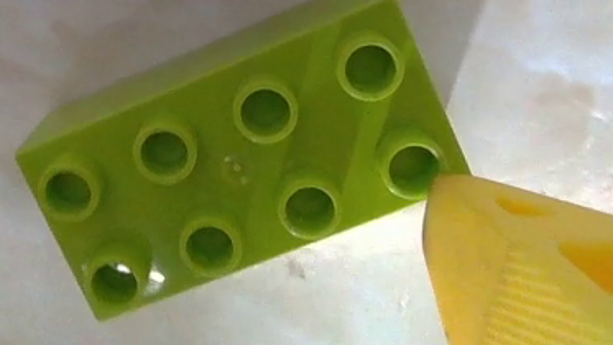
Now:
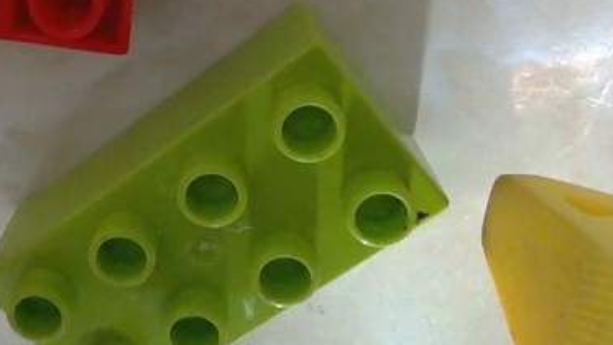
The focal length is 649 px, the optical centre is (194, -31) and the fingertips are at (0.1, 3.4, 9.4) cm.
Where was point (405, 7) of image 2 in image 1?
out of view
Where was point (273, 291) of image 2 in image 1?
[296, 221]
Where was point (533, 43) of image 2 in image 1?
[557, 55]
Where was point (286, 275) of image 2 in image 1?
[311, 208]
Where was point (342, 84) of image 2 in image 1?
[406, 38]
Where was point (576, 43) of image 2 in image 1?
[595, 64]
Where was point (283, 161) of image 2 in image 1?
[338, 94]
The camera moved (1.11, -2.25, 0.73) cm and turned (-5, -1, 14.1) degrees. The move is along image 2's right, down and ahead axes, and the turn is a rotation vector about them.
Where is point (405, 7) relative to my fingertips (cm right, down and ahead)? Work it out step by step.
In image 1: out of view, so can't triangulate
Depth by eye ≈ 10.2 cm
Right of the camera = (x − centre x) × depth / focal length = (405 − 194) × 10.2 / 649 = 3.3 cm
Down from the camera = (y − centre y) × depth / focal length = (7 − (-31)) × 10.2 / 649 = 0.6 cm
From the fingertips = (right, down, depth) − fingertips = (3.3, 0.6, 10.2) − (0.1, 3.4, 9.4) = (3.2, -2.8, 0.8) cm
Between the fingers? no
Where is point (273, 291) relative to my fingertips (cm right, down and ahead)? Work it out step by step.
In image 1: (296, 221)
Lens distortion: small
Corrected for the turn = (296, 221) rotated by (5, 1, -14.1) degrees = (355, 127)
Parallax in y = 127 − 291 = -164 px
Pixels from centre = 127 − (-31) = 158 px
Depth = (focal length × move down − pixels from centre × move ahead) / parallax = (649 × (-2.25) − 158 × 0.73) / (-164) = (-1460.25 − 115.34) / (-164) = -1575.59 / (-164) = 9.6 cm
Right of the camera = (x − centre x) × depth / focal length = (273 − 194) × 9.6 / 649 = 1.2 cm
Down from the camera = (y − centre y) × depth / focal length = (291 − (-31)) × 9.6 / 649 = 4.8 cm
From the fingertips = (right, down, depth) − fingertips = (1.2, 4.8, 9.6) − (0.1, 3.4, 9.4) = (1.1, 1.4, 0.2) cm
Between the fingers? maybe
